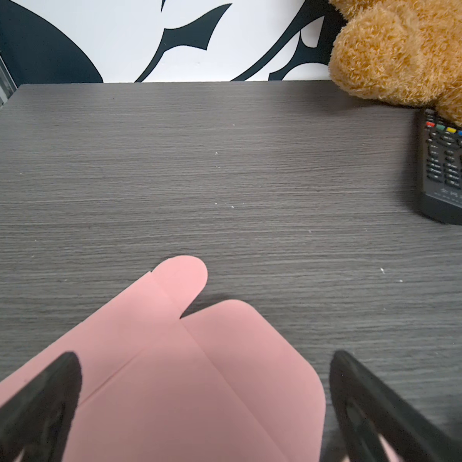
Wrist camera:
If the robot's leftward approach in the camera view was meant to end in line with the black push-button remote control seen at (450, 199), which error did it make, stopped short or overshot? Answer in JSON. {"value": "overshot"}
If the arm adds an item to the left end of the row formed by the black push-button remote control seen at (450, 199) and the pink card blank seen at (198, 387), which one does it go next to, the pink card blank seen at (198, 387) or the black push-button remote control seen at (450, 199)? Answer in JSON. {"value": "the pink card blank"}
